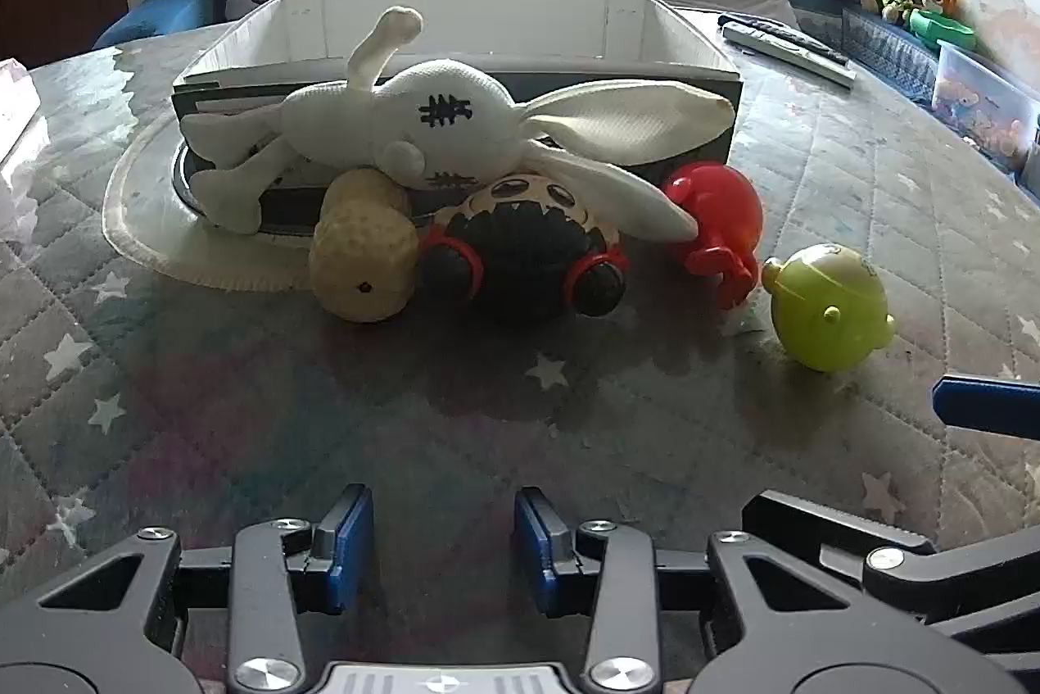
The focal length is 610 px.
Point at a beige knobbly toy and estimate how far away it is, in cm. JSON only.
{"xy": [364, 243], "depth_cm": 20.0}
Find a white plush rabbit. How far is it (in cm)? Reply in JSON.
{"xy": [441, 128], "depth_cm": 20.4}
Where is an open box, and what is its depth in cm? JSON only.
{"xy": [458, 21], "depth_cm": 39.6}
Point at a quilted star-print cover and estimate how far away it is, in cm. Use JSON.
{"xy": [31, 432], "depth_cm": 19.1}
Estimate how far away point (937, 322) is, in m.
0.236
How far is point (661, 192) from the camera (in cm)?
20.9
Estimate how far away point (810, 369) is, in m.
0.216
